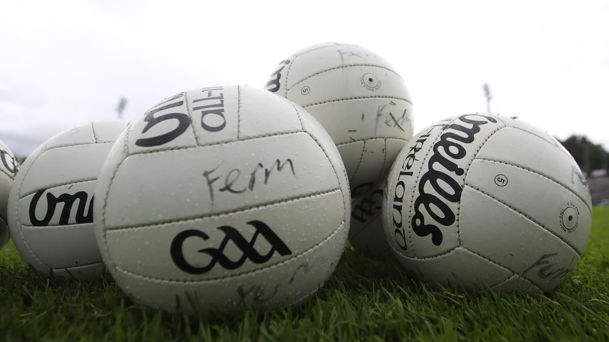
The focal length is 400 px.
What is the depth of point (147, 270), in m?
0.34
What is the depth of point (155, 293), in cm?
34.1
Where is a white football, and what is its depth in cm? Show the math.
Position in the image: (221, 202)
Endpoints: (95, 218), (348, 185)
Size in pixels = √((348 − 95)² + (218 − 185)²) = 255 px
Actual size ≈ 22.0 cm
Distance = focal length × actual size / size in pixels = 400 × 22.0 / 255 = 34.5 cm
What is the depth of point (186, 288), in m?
0.34
